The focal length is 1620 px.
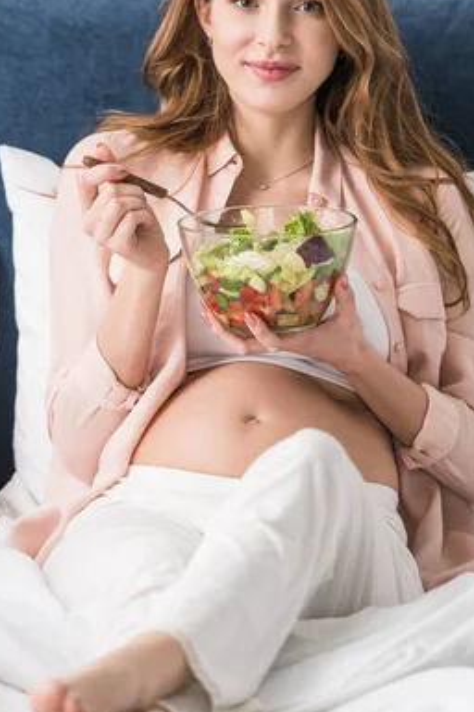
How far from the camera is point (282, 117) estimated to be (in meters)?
2.12

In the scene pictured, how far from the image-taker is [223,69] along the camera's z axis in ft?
6.66

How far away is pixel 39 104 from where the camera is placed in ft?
7.49

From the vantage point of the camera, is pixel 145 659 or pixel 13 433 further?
pixel 13 433

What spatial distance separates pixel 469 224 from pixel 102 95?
0.56 meters

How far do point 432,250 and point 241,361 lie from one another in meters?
0.29

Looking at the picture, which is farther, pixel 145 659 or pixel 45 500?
pixel 45 500

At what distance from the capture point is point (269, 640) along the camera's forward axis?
149cm

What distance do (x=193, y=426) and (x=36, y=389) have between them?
39cm

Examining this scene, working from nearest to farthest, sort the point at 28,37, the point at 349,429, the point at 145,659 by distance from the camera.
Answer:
the point at 145,659 → the point at 349,429 → the point at 28,37

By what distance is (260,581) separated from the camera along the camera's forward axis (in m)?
1.48

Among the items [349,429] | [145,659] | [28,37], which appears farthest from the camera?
[28,37]

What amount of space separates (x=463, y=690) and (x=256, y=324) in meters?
0.43

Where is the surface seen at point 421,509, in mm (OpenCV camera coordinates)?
(232, 193, 2043)

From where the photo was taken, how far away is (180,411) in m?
1.94

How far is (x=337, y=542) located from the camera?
1603mm

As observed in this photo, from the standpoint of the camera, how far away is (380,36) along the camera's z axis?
6.69 ft

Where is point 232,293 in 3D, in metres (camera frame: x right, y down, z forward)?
(0.00, -0.06, 1.65)

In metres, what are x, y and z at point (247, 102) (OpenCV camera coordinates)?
(0.01, -0.32, 2.05)

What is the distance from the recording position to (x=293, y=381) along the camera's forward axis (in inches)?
76.7

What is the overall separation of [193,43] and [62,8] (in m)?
0.23

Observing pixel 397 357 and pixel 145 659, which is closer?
pixel 145 659

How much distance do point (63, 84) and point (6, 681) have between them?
99cm
